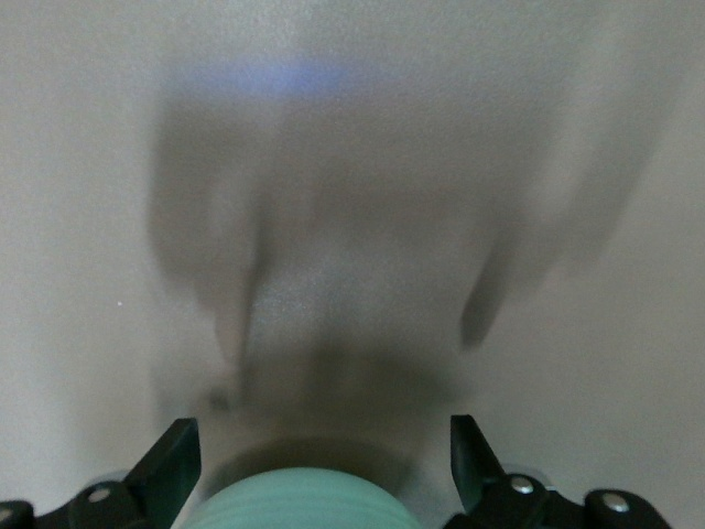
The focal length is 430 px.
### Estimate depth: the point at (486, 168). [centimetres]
13.6

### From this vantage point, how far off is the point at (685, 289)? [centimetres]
16.0

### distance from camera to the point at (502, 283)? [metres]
0.155

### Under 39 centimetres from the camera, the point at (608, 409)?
Yes.

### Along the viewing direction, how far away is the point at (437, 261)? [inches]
5.9

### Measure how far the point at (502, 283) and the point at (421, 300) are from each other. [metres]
0.030

